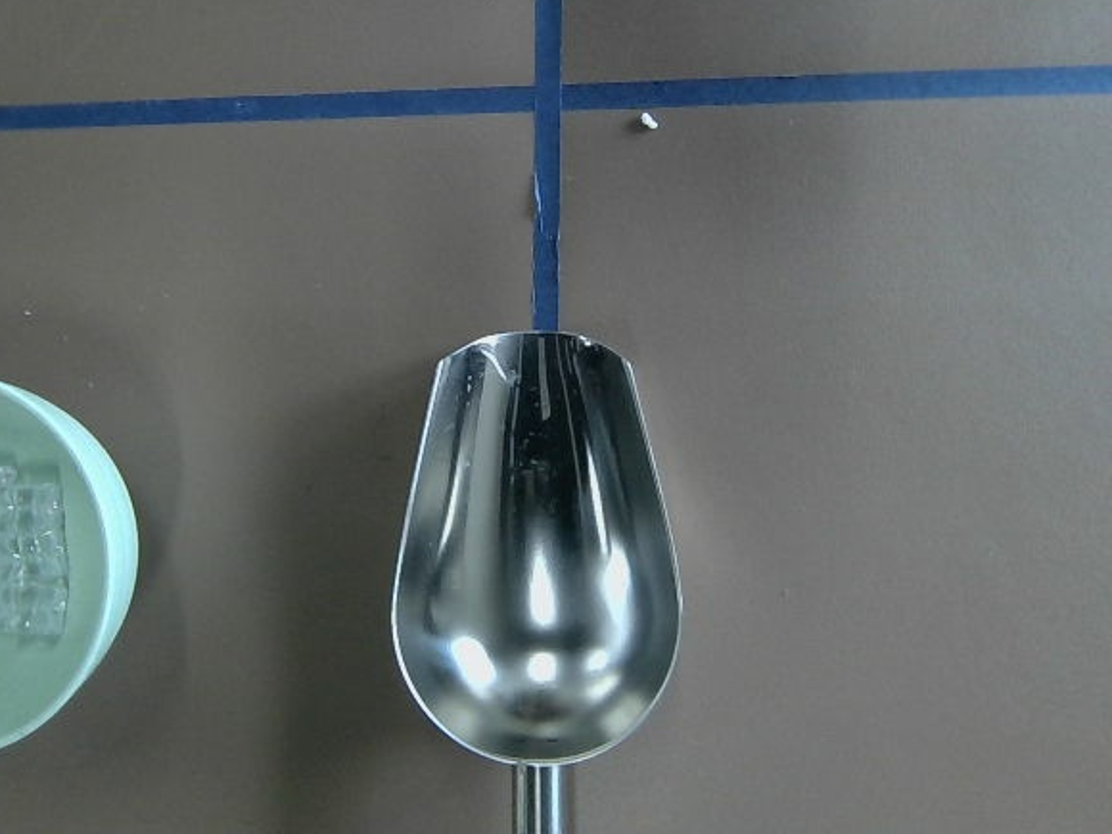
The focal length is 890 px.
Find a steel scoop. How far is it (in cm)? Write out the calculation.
Pixel: (537, 564)
Edges: (393, 581), (679, 581)
Apparent span = 679 - 393 = 286 px
Physical span ≈ 9.9 cm
Depth = focal length * physical span / apparent span = 890 * 9.9 / 286 = 30.8 cm
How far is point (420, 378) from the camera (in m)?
0.344
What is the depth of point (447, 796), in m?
0.342
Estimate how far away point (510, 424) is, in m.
0.323
